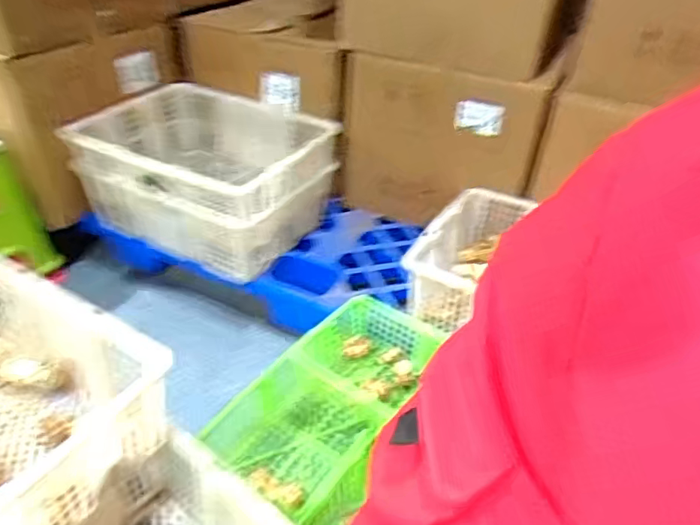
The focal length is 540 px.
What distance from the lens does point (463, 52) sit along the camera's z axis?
3.829 ft

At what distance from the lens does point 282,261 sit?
1125mm

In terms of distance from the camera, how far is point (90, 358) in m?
0.768

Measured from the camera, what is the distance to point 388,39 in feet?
3.551

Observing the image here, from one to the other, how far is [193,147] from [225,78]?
0.649ft

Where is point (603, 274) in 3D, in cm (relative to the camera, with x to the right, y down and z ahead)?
(7.8, 0.4, 16.6)

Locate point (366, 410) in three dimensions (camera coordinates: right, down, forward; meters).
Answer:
(0.026, 0.235, 0.851)

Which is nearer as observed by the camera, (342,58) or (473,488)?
(473,488)

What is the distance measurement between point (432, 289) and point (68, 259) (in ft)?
2.690

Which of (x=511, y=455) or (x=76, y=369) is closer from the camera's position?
(x=511, y=455)

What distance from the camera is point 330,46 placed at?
3.635 ft

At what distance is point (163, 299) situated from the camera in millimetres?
1208

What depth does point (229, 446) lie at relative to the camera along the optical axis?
3.076ft

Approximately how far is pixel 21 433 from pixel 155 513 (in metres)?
0.230

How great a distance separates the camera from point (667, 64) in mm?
910

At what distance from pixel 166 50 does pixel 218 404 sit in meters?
0.768

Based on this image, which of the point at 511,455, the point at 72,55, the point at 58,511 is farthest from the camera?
the point at 72,55

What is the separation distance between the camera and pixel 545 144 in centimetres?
106.5

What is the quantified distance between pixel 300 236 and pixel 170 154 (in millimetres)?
358

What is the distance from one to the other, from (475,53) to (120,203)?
2.689ft

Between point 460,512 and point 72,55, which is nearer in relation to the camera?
point 460,512

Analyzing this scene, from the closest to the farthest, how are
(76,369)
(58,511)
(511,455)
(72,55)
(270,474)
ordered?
(511,455)
(58,511)
(76,369)
(270,474)
(72,55)

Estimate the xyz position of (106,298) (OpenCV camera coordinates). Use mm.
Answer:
(-567, 83, 1247)
